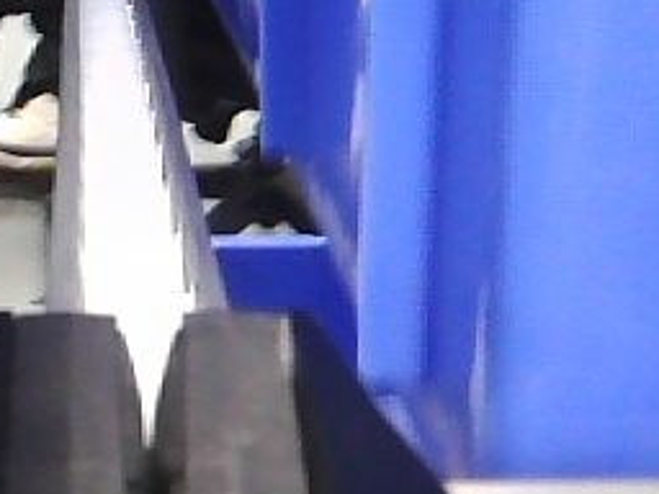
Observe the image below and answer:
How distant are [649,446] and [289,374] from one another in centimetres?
12.1

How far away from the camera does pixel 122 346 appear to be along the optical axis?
0.331ft

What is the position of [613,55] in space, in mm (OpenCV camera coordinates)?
(37, -25, 172)

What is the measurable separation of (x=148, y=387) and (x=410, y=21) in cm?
7.4

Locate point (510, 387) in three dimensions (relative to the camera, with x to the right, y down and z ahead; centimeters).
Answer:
(2.6, 2.0, 19.8)

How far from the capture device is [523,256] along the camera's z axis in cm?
18.6

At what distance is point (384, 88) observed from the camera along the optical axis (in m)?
0.204

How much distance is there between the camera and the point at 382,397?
0.720 feet

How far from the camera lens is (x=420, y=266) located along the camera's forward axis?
21.4 cm

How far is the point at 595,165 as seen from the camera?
7.06 inches

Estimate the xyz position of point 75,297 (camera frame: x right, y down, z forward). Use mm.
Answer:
(-48, 10, 242)

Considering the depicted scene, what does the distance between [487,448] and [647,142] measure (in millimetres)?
54

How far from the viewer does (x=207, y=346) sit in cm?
10.0

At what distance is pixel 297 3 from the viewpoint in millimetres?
279

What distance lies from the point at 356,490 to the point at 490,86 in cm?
10.6

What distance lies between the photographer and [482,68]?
0.609 feet
